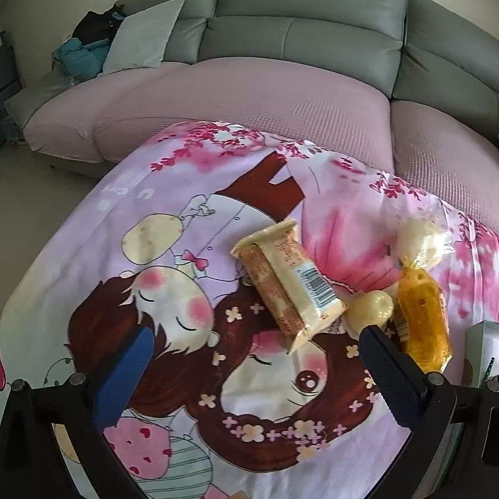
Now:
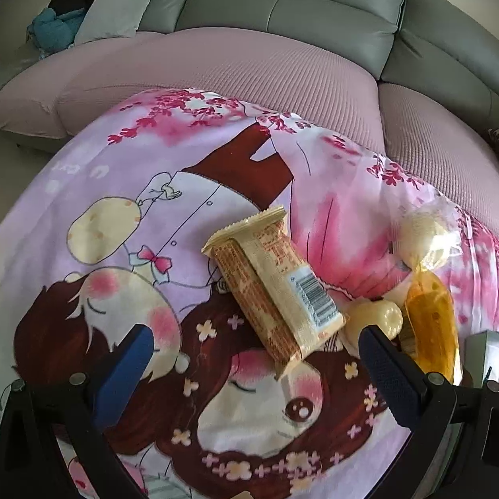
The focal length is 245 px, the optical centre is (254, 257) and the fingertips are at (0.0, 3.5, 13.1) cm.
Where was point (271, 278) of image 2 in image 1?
[282, 271]
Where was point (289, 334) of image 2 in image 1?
[297, 314]
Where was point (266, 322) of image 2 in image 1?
[279, 305]
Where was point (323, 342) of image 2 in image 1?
[326, 325]
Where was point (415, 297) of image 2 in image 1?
[404, 287]
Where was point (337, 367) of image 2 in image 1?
[340, 347]
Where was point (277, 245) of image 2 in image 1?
[287, 247]
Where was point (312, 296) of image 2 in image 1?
[314, 284]
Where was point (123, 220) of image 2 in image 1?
[169, 232]
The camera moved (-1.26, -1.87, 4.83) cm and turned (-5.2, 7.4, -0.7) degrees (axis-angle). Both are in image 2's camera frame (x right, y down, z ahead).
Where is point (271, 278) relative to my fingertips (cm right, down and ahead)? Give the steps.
Match in image 1: (282, 271)
Lens distortion: small
Without the rotation = (282, 271) rotated by (5.2, -7.4, 0.7) degrees = (250, 249)
Parallax in y = 249 - 278 = -29 px
Pixels from centre = 249 - 257 = -8 px
Depth = (focal length · move down - pixels from centre · move ahead) / parallax = (245 · (-1.87) - (-8) · 4.83) / (-29) = (-458.15 - (-38.64)) / (-29) = -419.51 / (-29) = 14.5 cm
Right of the camera = (x - centre x) · depth / focal length = (271 - 254) · 14.5 / 245 = 1.0 cm
Down from the camera = (y - centre y) · depth / focal length = (278 - 257) · 14.5 / 245 = 1.2 cm
From the fingertips = (right, down, depth) - fingertips = (1.0, 1.2, 14.5) - (0.0, 3.5, 13.1) = (1.0, -2.3, 1.4) cm
Between the fingers? no
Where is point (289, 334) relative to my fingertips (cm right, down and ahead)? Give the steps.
Match in image 1: (297, 314)
Lens distortion: small
Without the rotation = (297, 314) rotated by (5.2, -7.4, 0.7) degrees = (264, 291)
Parallax in y = 291 - 334 = -43 px
Pixels from centre = 291 - 257 = 34 px
Depth = (focal length · move down - pixels from centre · move ahead) / parallax = (245 · (-1.87) - 34 · 4.83) / (-43) = (-458.15 - 164.22) / (-43) = -622.37 / (-43) = 14.5 cm
Right of the camera ≈ 2.2 cm
Down from the camera ≈ 4.8 cm
From the fingertips = (right, down, depth) - fingertips = (2.2, 4.8, 14.5) - (0.0, 3.5, 13.1) = (2.2, 1.3, 1.4) cm
Between the fingers? maybe
